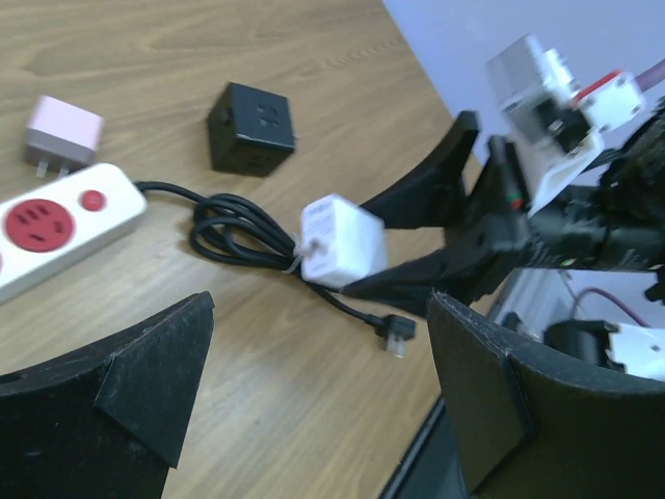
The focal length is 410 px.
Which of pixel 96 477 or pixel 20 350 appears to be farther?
pixel 20 350

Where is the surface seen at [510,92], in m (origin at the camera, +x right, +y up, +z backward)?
(0.080, 0.075, -0.184)

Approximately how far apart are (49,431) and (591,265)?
284mm

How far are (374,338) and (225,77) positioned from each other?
1.030 ft

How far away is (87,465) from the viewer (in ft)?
0.250

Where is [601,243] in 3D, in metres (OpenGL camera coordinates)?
(0.162, 0.007, -0.246)

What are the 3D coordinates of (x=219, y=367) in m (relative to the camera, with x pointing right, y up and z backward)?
(-0.093, -0.090, -0.326)

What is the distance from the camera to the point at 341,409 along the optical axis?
38.3 centimetres

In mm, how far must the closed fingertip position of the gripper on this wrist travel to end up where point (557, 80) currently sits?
138

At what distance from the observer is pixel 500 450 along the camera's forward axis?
0.282ft

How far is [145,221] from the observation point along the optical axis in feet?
1.064

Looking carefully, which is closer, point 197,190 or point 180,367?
point 180,367

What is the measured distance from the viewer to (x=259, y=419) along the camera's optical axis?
1.091 ft

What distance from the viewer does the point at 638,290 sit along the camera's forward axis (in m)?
0.682

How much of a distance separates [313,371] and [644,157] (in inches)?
11.56

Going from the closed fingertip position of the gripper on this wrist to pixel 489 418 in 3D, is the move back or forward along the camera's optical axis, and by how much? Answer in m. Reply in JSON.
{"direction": "back", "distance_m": 0.058}

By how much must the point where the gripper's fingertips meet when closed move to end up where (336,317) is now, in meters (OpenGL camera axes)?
(0.007, -0.047, -0.262)

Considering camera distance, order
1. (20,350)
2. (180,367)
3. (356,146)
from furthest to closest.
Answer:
(356,146), (20,350), (180,367)

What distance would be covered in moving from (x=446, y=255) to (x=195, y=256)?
210mm

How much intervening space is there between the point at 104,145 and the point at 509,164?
30.1 centimetres

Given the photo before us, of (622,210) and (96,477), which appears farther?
(622,210)

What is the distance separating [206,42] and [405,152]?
0.291 m

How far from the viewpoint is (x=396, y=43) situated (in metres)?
0.647

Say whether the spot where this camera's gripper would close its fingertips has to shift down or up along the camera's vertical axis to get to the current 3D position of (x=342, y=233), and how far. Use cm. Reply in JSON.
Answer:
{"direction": "up", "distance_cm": 3.1}

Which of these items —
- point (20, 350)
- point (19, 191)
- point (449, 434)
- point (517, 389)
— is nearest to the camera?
point (517, 389)

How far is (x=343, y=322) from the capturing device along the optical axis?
0.416 metres

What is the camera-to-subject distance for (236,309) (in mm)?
350
